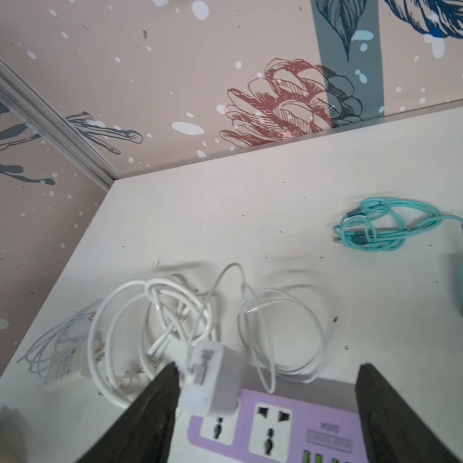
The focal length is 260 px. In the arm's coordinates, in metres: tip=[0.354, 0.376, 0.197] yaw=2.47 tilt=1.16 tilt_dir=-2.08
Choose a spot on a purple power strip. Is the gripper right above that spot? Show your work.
Purple power strip: at (325, 430)
Spot straight below the gripper: (333, 417)
Offset right in the picture ≈ -0.008 m
Offset up in the picture ≈ -0.008 m
Picture right, in the arm's axes = (cos(yaw), sin(yaw)) = (cos(2.47), sin(2.47)) = (-0.783, 0.622)
Picture up, in the arm's axes = (-sin(yaw), cos(yaw)) = (-0.622, -0.783)
Move = offset right * picture right + offset up * picture up = -0.008 * (-0.783, 0.622) + (-0.008) * (-0.622, -0.783) = (0.011, 0.001) m
Target = tip + move = (0.354, 0.376) + (0.011, 0.001) = (0.365, 0.377) m
Distance to move = sqrt(0.011^2 + 0.001^2) = 0.011 m
Lined up (within 0.02 m)? 0.011 < 0.02, so yes
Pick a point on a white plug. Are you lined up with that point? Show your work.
White plug: at (209, 396)
Spot straight below the gripper: (333, 417)
Offset right in the picture ≈ -0.086 m
Offset up in the picture ≈ 0.010 m
Picture right, in the arm's axes = (cos(yaw), sin(yaw)) = (cos(2.47), sin(2.47)) = (-0.783, 0.622)
Picture up, in the arm's axes = (-sin(yaw), cos(yaw)) = (-0.622, -0.783)
Move = offset right * picture right + offset up * picture up = -0.086 * (-0.783, 0.622) + 0.010 * (-0.622, -0.783) = (0.061, -0.061) m
Target = tip + move = (0.354, 0.376) + (0.061, -0.061) = (0.415, 0.315) m
Distance to move = sqrt(0.061^2 + (-0.061)^2) = 0.086 m
Lined up (within 0.02 m)? 0.086 >= 0.02, so no
